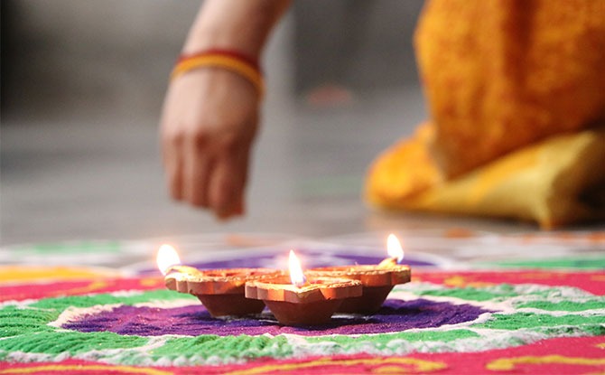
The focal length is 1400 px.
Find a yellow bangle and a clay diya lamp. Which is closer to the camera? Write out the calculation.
Yellow bangle: at (224, 64), depth ≈ 105.0 cm
Clay diya lamp: at (215, 285), depth ≈ 77.4 cm
Depths: 77.4 < 105.0
Closer: clay diya lamp
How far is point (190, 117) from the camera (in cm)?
100.7
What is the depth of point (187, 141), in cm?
100.5
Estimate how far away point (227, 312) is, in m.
0.80
